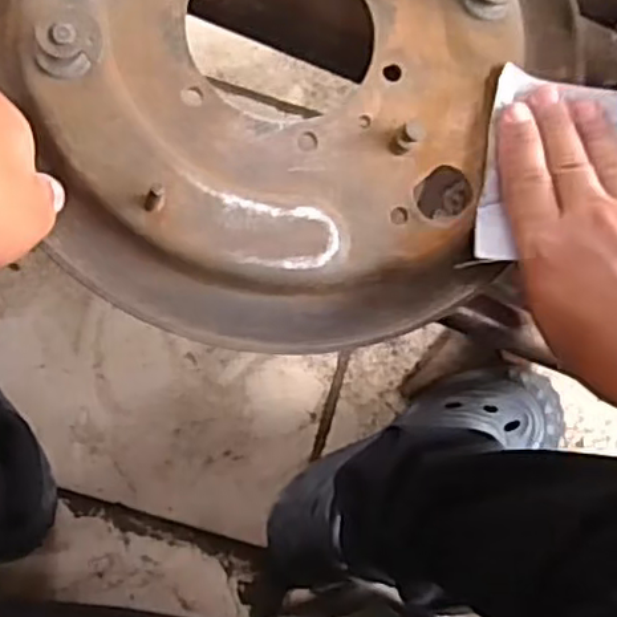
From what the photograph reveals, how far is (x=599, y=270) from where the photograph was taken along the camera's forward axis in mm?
347

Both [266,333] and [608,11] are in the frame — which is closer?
[266,333]

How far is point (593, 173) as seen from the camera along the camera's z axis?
0.393m

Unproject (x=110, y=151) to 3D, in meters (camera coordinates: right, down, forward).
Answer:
(-0.089, -0.070, 0.353)

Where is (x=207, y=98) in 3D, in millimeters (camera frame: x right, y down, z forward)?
(-49, -97, 374)

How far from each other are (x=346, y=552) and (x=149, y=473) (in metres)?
0.187

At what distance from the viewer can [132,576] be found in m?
0.670

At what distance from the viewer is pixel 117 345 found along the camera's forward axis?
700mm

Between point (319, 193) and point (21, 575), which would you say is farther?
point (21, 575)

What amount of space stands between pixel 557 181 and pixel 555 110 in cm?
4.0

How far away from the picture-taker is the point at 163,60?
37.0cm

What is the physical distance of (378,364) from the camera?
753 millimetres

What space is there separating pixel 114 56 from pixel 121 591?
47.6 cm

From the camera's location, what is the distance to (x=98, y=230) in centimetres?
35.8

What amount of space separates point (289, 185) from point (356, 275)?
0.171 feet

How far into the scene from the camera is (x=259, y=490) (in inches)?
27.88

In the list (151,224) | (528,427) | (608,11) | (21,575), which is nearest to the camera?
(151,224)

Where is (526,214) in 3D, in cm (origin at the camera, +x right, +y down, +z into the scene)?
(9.5, -4.2, 38.3)

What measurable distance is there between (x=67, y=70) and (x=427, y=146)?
0.172 meters

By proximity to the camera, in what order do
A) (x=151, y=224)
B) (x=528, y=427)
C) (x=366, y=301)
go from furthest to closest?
(x=528, y=427) → (x=366, y=301) → (x=151, y=224)

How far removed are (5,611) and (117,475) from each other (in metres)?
0.209

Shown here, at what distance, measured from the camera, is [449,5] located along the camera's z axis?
0.416m

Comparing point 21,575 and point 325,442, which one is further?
point 325,442
